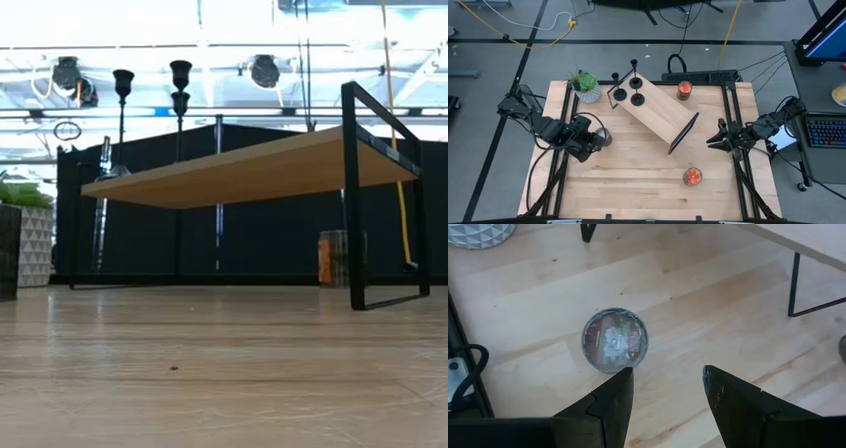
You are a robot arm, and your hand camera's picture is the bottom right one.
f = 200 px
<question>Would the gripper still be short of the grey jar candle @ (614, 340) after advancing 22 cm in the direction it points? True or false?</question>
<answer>False.</answer>
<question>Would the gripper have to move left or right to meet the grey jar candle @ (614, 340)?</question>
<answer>Easy: left.</answer>
